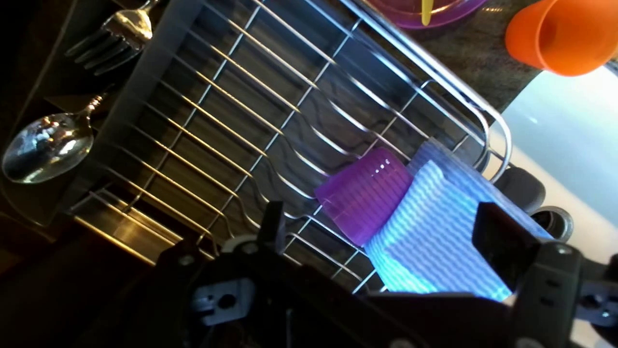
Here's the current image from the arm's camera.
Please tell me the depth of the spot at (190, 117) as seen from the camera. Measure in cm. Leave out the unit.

37.8

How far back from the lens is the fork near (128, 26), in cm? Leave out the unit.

24.4

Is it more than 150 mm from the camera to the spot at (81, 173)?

Yes

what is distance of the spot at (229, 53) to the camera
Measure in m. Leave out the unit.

0.358

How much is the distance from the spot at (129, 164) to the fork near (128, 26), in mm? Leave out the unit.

194

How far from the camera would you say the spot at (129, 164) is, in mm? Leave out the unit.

398

